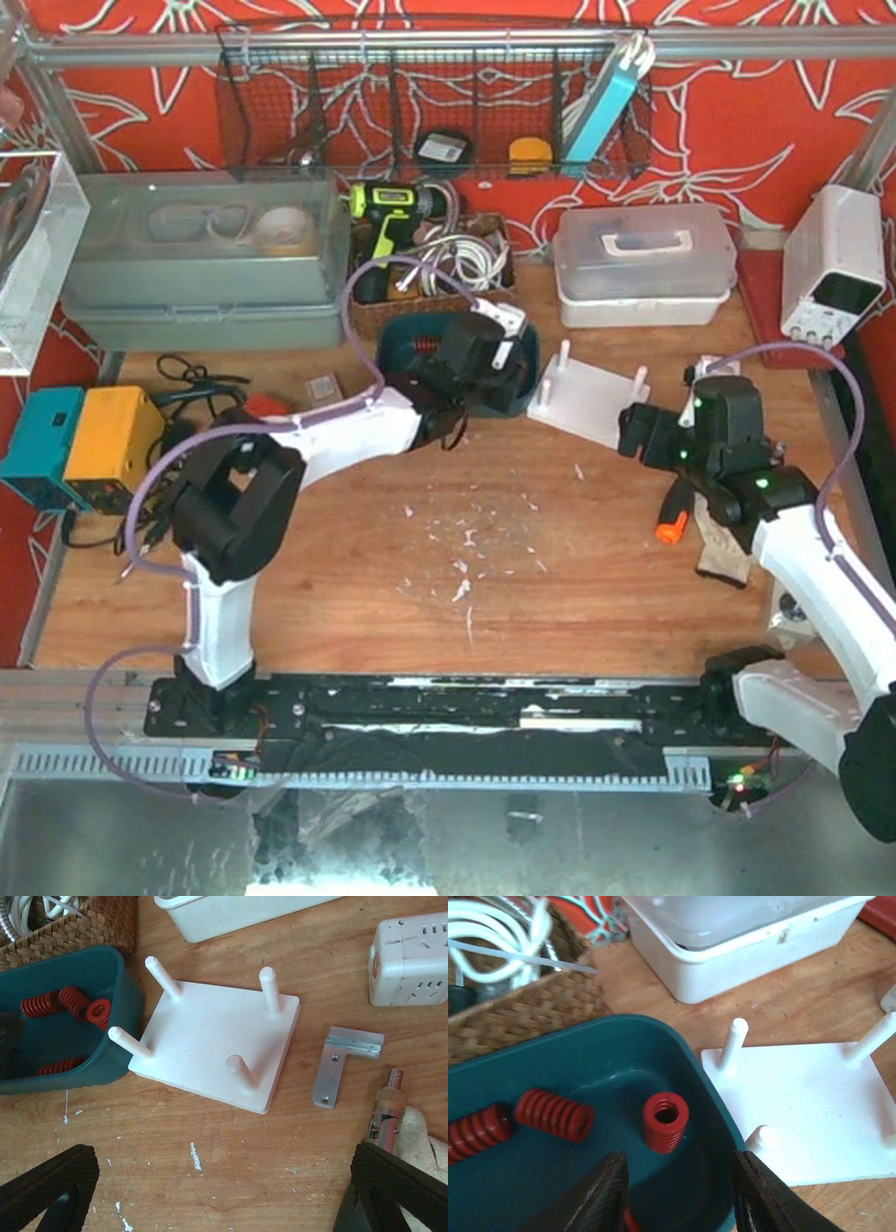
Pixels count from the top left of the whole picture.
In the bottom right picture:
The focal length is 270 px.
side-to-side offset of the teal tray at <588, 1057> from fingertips 73 millimetres left.
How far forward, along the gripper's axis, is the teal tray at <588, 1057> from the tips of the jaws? About 129 millimetres along the axis.
